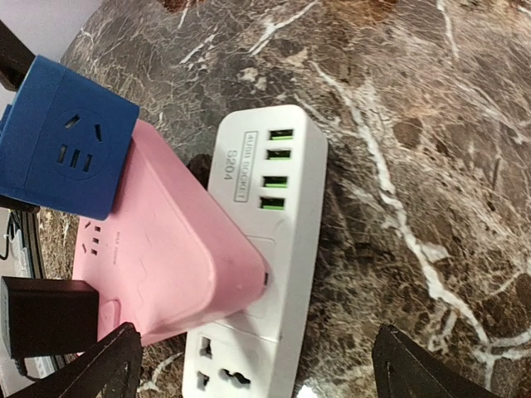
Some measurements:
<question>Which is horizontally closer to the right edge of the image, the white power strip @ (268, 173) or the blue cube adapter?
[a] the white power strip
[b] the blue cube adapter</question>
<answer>[a] the white power strip</answer>
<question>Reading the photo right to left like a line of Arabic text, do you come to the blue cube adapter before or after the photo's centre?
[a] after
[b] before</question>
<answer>[a] after</answer>
